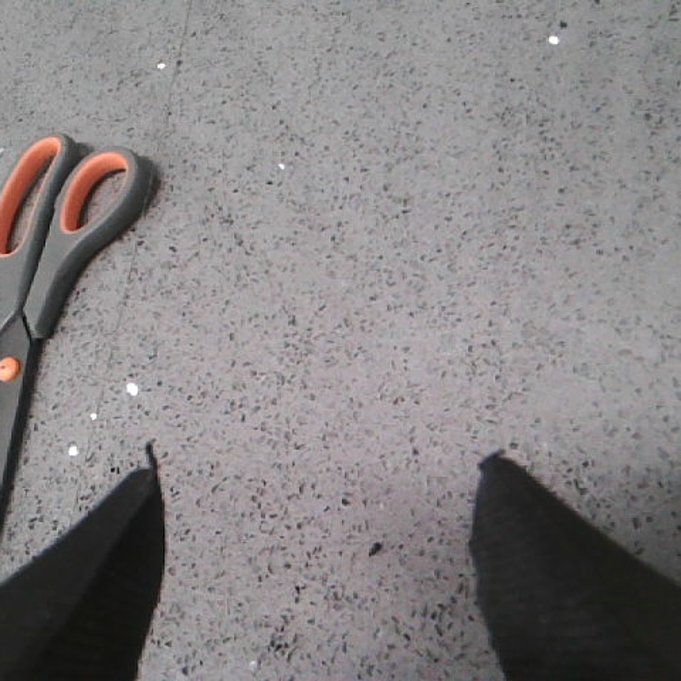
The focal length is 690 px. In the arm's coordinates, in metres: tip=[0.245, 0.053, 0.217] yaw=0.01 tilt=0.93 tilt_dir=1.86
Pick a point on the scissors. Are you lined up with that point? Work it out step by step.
Scissors: at (36, 300)
Where the gripper would land if lowered vertically: (456, 601)
Error right in the image ≈ -0.160 m
Error up in the image ≈ 0.131 m
Image right, in the arm's axes = (cos(yaw), sin(yaw)) = (cos(0.01), sin(0.01)) = (1.000, 0.010)
Image up, in the arm's axes = (-sin(yaw), cos(yaw)) = (-0.010, 1.000)
Move = error right × image right + error up × image up = -0.160 × (1.000, 0.010) + 0.131 × (-0.010, 1.000) = (-0.161, 0.129) m
Target = tip + move = (0.245, 0.053) + (-0.161, 0.129) = (0.084, 0.182) m
Length of the move = √((-0.161)² + 0.129²) = 0.206 m
Lined up (within 0.02 m)? 0.206 ≥ 0.02, so no
